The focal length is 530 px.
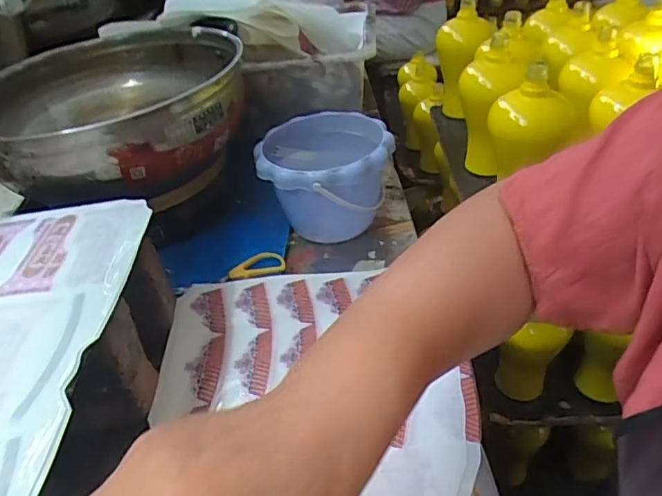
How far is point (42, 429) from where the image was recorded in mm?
319

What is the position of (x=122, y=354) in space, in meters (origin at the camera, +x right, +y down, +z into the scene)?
(-0.164, 0.084, 0.423)

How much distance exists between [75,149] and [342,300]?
0.304 metres

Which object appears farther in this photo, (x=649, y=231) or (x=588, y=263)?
(x=588, y=263)

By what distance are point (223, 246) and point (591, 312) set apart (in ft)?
1.553

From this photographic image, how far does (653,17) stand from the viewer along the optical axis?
2.767 ft

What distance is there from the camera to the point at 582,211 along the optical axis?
11.20 inches

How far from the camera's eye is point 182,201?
0.633m

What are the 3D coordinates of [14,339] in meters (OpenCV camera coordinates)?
(-0.226, 0.066, 0.382)

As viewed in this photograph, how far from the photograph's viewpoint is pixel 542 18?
0.977 metres

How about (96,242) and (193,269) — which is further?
(193,269)

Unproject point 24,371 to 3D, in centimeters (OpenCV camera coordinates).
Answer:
(-20.4, 8.2, 35.5)

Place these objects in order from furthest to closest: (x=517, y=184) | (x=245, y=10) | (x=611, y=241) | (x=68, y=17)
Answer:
(x=68, y=17)
(x=245, y=10)
(x=517, y=184)
(x=611, y=241)

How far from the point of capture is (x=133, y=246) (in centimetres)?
45.5

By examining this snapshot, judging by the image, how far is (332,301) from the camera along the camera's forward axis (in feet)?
1.865

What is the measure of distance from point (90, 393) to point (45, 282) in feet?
0.315

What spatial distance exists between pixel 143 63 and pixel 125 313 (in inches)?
18.26

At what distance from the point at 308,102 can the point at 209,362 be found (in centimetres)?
47.7

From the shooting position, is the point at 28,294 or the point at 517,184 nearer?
the point at 517,184

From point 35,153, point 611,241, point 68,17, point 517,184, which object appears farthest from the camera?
point 68,17

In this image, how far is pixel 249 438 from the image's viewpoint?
19.7 cm

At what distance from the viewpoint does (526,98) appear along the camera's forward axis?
0.664 m

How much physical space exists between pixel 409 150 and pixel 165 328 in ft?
4.019
